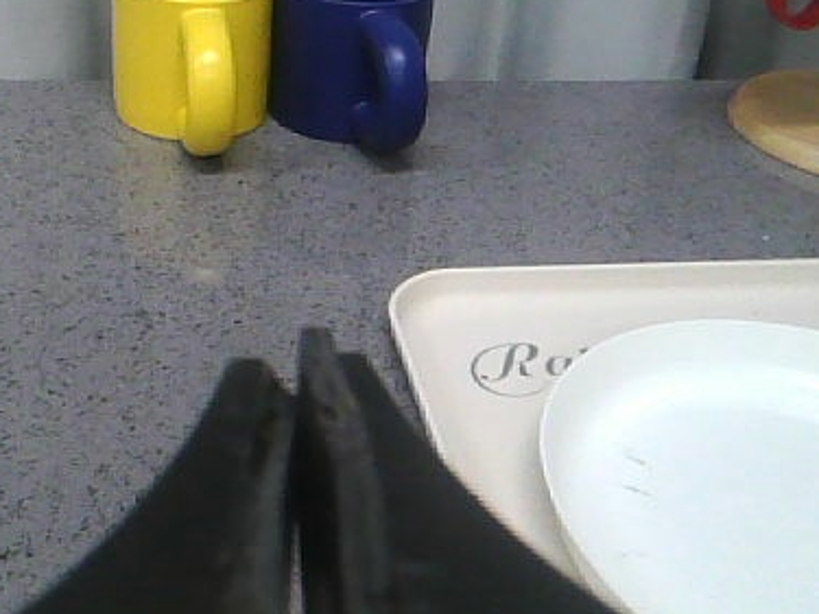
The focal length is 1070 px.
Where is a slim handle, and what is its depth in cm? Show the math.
Pixel: (389, 121)
Edges: (386, 152), (396, 15)
Apparent span = √((396 - 386)² + (152 - 15)²) = 137 px
Actual span ≈ 7.2 cm
Depth = focal length × actual span / apparent span = 1070 × 7.2 / 137 = 56.2 cm
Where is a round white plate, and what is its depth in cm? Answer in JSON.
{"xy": [767, 488], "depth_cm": 35.8}
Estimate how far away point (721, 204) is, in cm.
54.4
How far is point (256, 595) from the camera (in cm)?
7.5
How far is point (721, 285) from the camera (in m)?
0.47
